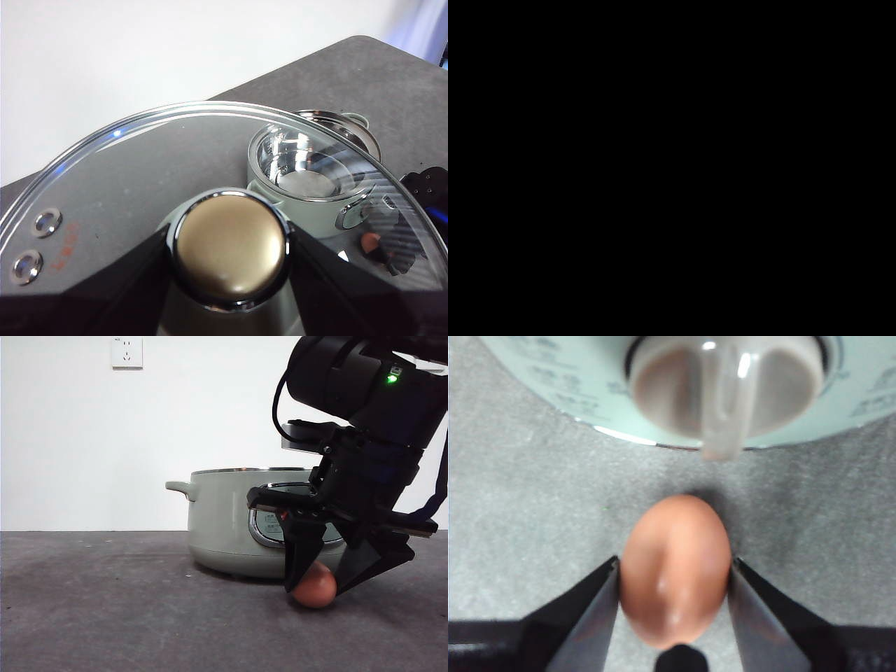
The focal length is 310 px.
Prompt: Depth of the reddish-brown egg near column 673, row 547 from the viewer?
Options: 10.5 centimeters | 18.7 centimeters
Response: 10.5 centimeters

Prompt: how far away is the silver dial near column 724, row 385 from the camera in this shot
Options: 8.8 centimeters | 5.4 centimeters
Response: 5.4 centimeters

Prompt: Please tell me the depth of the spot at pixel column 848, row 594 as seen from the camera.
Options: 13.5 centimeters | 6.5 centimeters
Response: 13.5 centimeters

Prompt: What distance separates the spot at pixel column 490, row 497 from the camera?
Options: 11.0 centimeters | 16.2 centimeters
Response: 16.2 centimeters

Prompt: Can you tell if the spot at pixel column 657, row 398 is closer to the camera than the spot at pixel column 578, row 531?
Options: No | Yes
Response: Yes

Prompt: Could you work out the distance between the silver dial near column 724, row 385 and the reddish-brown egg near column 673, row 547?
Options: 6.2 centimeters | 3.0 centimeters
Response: 6.2 centimeters

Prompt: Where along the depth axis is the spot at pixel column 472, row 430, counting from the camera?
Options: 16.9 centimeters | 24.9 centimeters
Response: 16.9 centimeters

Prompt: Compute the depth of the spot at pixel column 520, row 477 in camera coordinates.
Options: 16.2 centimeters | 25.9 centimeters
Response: 16.2 centimeters

